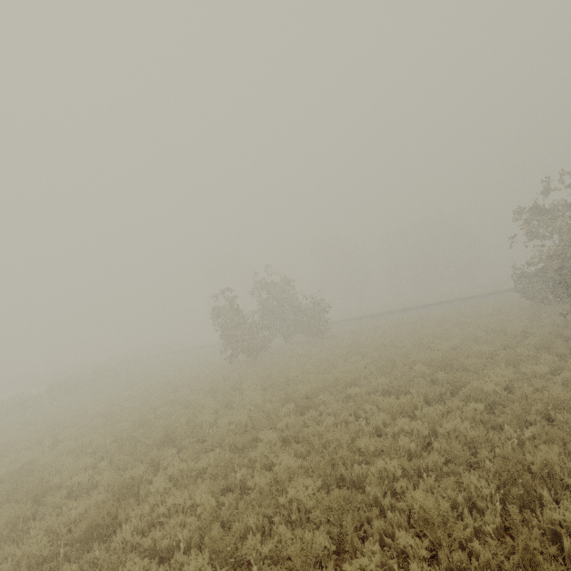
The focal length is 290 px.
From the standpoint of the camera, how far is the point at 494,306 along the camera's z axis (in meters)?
23.7

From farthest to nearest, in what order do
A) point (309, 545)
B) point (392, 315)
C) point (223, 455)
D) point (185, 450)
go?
point (392, 315) > point (185, 450) > point (223, 455) > point (309, 545)

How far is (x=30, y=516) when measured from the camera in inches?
264

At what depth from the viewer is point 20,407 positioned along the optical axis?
2008 cm

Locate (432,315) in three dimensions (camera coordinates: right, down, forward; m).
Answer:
(13.17, 2.69, 26.13)

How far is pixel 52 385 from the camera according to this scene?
73.7 feet

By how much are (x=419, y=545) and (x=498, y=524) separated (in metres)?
1.37

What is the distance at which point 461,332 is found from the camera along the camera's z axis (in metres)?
16.2

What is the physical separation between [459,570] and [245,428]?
7.11 meters

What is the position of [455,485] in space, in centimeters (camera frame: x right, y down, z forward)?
(284, 333, 484)

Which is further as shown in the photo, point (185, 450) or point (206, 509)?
point (185, 450)

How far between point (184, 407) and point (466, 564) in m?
11.8

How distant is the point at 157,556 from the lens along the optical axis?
15.6ft

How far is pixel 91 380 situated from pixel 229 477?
23.5m

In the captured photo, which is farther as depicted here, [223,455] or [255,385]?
[255,385]

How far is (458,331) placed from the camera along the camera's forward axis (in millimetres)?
16261

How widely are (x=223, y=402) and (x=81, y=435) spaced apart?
6064 millimetres

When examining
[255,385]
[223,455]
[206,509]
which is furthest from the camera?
[255,385]

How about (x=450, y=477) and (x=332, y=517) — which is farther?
(x=450, y=477)

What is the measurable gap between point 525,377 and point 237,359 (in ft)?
60.0

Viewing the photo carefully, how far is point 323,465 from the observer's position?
581 centimetres

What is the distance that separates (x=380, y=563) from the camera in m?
3.91
